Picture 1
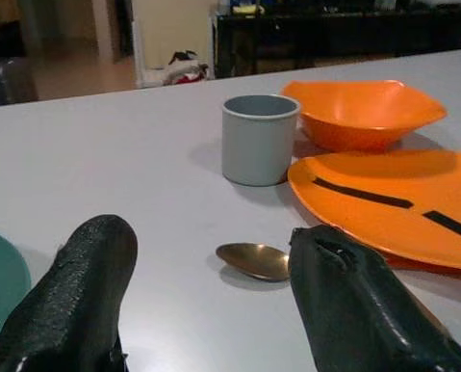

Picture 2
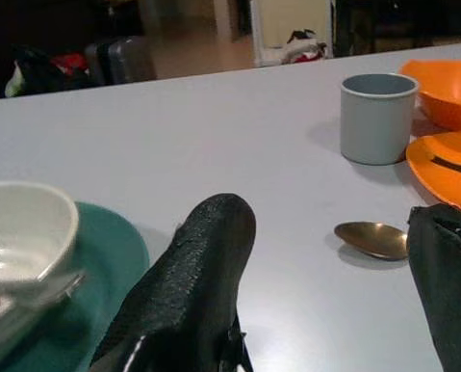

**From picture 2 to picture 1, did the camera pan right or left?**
Right

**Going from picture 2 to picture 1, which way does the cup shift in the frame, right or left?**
Left

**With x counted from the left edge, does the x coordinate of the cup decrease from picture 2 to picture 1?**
Yes

